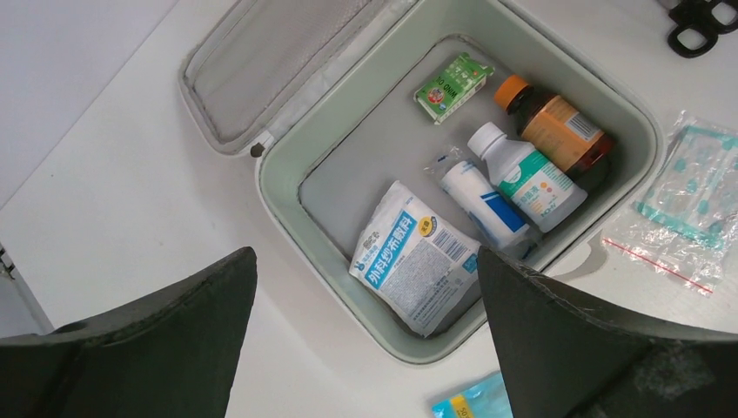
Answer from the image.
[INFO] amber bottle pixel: 558,131
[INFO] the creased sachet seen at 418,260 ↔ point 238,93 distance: 22.1 centimeters
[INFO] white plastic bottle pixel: 521,174
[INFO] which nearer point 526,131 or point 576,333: point 576,333
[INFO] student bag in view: no
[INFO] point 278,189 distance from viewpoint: 34.6 centimeters
